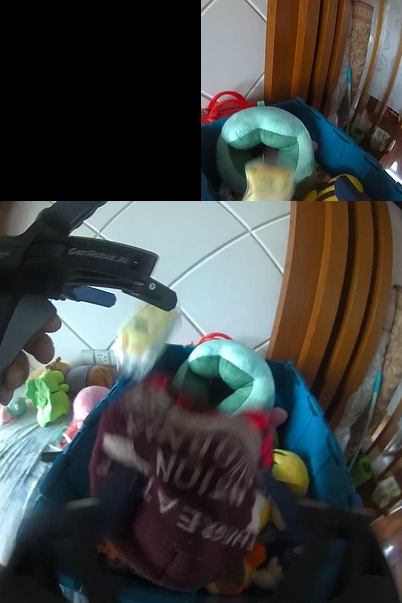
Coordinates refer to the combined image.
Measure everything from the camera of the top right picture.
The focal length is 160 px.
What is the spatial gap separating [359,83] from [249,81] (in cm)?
86.8

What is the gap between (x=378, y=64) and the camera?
1.22 metres

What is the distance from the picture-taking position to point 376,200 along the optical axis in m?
0.33

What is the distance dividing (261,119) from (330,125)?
8.14 inches

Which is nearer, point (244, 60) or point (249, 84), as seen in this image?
point (244, 60)

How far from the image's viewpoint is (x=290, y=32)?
61.5 cm

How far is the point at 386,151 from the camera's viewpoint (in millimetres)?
1197

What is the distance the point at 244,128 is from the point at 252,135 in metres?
0.03

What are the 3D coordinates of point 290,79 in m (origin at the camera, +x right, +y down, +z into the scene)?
(-0.048, -0.103, 0.737)

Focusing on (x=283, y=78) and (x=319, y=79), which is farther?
(x=319, y=79)

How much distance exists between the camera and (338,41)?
0.82m

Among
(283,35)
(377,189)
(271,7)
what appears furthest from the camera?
(283,35)

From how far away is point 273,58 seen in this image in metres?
0.61

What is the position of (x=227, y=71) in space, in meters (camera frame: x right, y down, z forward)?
(-0.306, -0.133, 0.598)

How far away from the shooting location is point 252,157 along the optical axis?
0.40 metres

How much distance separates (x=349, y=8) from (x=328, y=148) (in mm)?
822

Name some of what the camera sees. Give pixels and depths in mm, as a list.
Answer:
- blue crate (342, 142): 421 mm

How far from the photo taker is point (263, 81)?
0.77 meters
